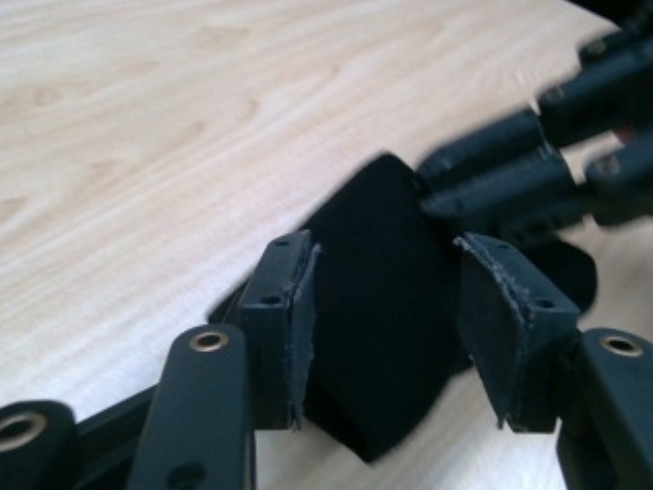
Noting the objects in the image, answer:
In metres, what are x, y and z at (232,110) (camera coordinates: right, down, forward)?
(-0.048, -0.069, 0.233)

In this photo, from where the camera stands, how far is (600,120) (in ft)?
0.445

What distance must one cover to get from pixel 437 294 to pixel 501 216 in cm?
2.7

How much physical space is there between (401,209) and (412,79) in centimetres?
17.0

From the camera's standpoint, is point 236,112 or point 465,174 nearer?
point 465,174

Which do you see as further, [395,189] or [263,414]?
[395,189]

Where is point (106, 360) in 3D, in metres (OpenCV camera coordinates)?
(-0.070, 0.037, 0.144)

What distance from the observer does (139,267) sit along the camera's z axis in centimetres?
16.7

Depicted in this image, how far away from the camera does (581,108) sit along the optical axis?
134mm

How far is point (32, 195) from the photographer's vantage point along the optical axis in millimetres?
181

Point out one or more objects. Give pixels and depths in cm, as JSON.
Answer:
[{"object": "floppy black cloth", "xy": [375, 296], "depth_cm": 10.6}]

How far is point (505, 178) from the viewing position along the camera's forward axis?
4.64 inches

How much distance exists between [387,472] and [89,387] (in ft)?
0.308

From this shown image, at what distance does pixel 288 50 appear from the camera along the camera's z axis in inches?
10.92

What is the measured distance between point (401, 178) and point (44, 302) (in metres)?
0.126

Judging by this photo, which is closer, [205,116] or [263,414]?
[263,414]

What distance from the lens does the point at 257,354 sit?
70 mm

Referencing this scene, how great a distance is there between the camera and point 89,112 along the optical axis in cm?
21.7
